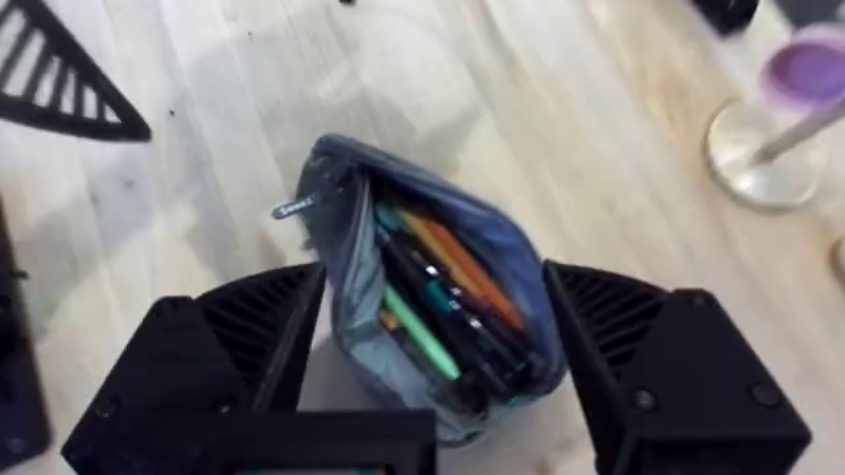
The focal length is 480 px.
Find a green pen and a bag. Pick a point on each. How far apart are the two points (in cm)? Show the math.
Green pen: at (436, 351), depth ≈ 31.8 cm
Bag: at (347, 165), depth ≈ 30.9 cm
Offset in the image plane ≈ 13.4 cm
Depth offset = 31.8 - 30.9 = 0.9 cm
Total distance = √(offset in the image plane² + depth offset²) = √(13.4² + 0.9²) = 13.4 cm
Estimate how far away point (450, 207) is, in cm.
30.1
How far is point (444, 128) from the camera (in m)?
0.41
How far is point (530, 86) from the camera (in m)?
0.42
